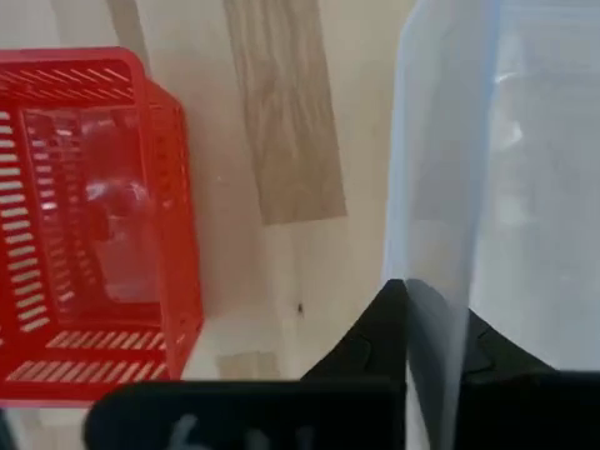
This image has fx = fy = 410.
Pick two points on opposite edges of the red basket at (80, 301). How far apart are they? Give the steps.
Actual span ≈ 15.0 cm
Edge pixels: (81, 49), (81, 404)
Span in pixels = 404 - 49 = 355 px
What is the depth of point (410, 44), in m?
0.194
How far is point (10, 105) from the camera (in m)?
0.203
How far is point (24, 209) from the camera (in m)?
0.214
